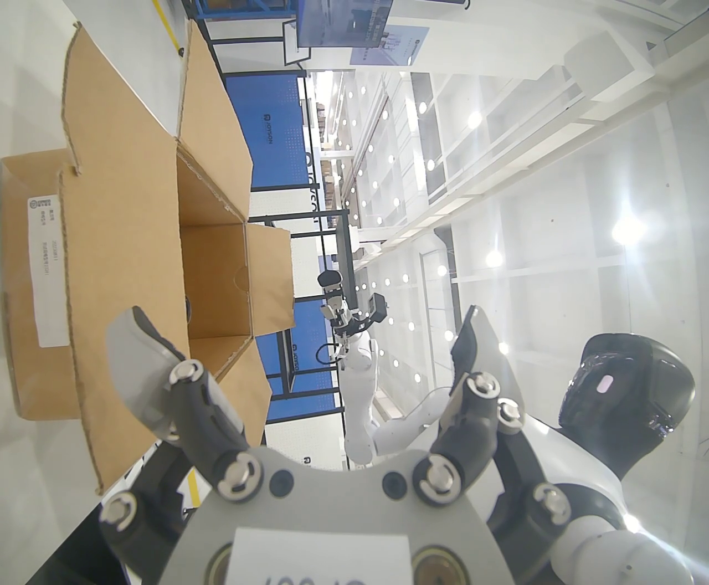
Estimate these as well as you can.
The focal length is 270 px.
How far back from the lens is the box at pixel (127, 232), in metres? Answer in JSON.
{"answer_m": 0.150}
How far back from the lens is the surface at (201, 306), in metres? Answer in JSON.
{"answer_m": 0.513}
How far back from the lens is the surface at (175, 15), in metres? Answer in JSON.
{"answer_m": 2.014}
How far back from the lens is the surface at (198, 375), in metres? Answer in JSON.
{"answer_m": 0.081}
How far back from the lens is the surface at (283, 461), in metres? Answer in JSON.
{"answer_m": 0.063}
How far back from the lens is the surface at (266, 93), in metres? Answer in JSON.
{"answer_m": 3.115}
